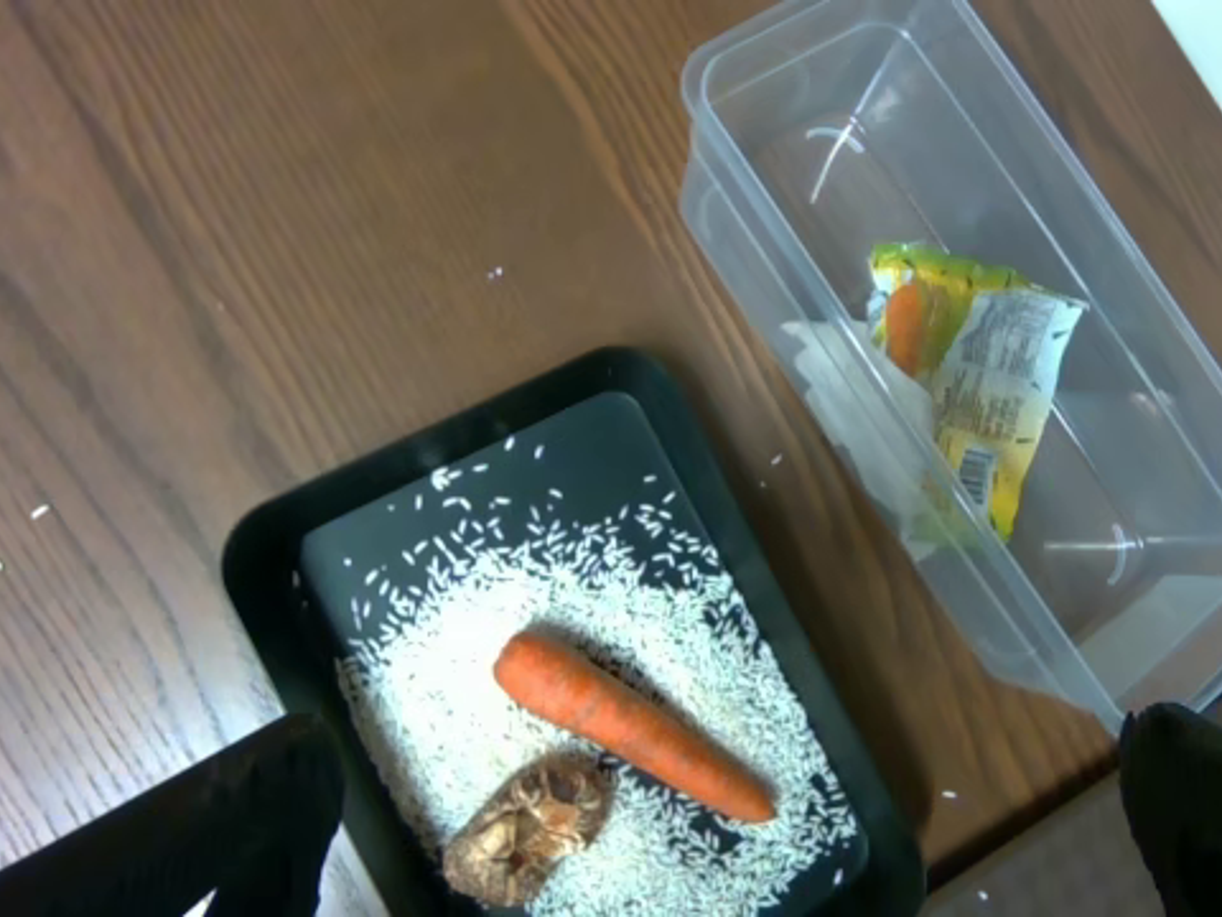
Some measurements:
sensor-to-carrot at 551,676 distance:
0.33 m.
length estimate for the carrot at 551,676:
0.13 m.
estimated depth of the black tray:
0.33 m.
